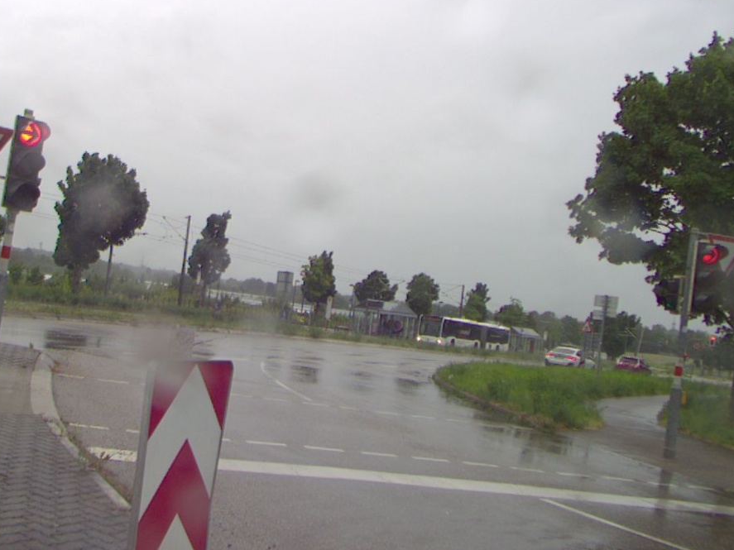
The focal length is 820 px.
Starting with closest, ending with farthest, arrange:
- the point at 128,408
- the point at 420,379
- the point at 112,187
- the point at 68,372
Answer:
the point at 128,408
the point at 68,372
the point at 420,379
the point at 112,187

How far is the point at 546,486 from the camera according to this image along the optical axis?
9.68 m

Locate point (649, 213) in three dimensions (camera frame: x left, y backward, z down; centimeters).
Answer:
(-706, -2247, -151)

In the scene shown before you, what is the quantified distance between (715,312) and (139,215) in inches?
1601

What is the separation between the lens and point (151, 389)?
40.0 ft

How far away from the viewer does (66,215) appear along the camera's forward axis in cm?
4823

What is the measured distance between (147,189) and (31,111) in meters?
41.0

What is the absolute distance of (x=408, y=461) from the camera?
974cm

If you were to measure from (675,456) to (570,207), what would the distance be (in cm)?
914

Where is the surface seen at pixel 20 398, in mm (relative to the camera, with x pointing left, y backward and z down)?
(4131, -9213, 1416)

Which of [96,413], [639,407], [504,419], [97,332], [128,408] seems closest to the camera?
[96,413]

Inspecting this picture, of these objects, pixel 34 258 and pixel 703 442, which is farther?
pixel 703 442

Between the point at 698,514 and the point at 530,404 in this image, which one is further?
the point at 530,404

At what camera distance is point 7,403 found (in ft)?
28.2

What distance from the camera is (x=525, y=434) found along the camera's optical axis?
663 inches

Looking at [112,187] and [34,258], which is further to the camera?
[112,187]

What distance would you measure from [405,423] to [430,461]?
3261mm

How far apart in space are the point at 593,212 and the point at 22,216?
618 inches

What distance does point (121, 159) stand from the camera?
4953cm

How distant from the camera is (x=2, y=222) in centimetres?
5853

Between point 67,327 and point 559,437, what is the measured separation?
525 inches

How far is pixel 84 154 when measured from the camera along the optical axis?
49.3 m

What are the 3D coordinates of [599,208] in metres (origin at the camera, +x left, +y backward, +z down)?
(-5.68, -21.78, -1.58)
